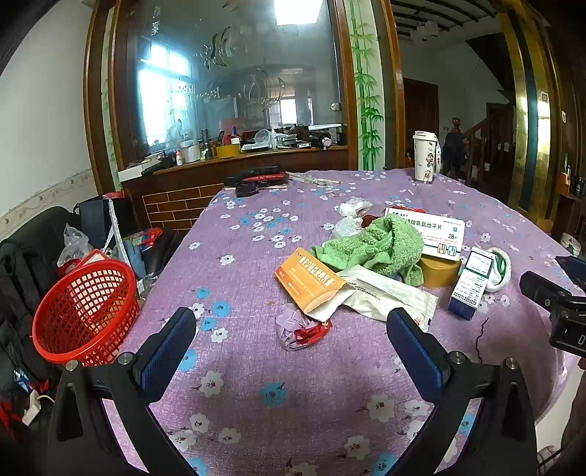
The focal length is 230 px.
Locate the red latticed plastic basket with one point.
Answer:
(84,311)

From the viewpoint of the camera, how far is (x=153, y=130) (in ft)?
3.390

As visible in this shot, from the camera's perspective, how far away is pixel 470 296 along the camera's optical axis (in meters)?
0.178

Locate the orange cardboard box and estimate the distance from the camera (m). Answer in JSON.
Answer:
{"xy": [307, 280], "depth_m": 0.223}

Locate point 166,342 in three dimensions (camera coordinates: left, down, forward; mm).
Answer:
(49, 39, 73)

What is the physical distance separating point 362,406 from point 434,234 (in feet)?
0.701

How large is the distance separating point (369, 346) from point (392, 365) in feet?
0.100

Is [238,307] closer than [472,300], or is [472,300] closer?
[472,300]

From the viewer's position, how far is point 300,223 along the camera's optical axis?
17.40 inches

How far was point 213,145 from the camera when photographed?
0.980 metres

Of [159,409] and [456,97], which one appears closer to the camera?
[159,409]

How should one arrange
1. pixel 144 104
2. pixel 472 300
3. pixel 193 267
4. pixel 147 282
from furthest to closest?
pixel 144 104 → pixel 147 282 → pixel 193 267 → pixel 472 300

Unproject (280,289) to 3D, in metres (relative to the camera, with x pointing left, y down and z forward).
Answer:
(0.014, 0.056, 0.276)

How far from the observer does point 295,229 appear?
16.43 inches

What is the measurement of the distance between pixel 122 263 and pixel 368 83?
4.087ft

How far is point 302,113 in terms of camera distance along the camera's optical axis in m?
0.991

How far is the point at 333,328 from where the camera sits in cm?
21.6

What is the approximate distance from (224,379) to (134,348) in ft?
0.385

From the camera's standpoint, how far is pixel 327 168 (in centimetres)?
97.1
